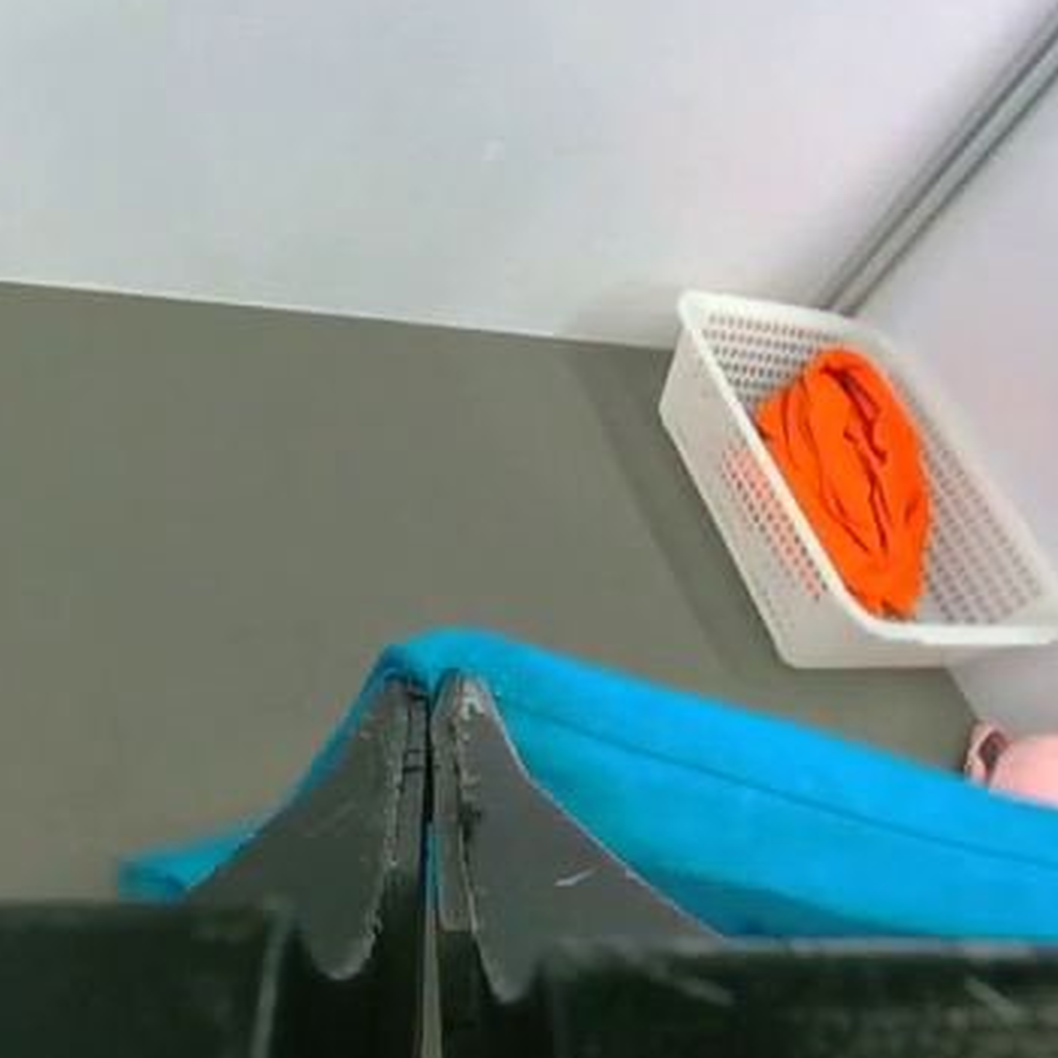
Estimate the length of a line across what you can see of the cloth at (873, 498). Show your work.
Actual size: about 20.5 cm
Opposite edges: (802, 372), (920, 580)
Size in the image = sqrt((920 - 802)^2 + (580 - 372)^2) = 239 px
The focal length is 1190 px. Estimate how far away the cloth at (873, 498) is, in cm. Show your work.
Distance from the camera = focal length * actual size / size in the image = 1190 * 20.5 / 239 = 102.1 cm
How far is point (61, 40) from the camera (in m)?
0.69
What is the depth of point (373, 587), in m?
0.77
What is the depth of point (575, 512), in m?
0.91
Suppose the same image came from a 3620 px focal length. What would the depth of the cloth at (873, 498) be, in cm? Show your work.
Distance from the camera = focal length * actual size / size in the image = 3620 * 20.5 / 239 = 310.5 cm
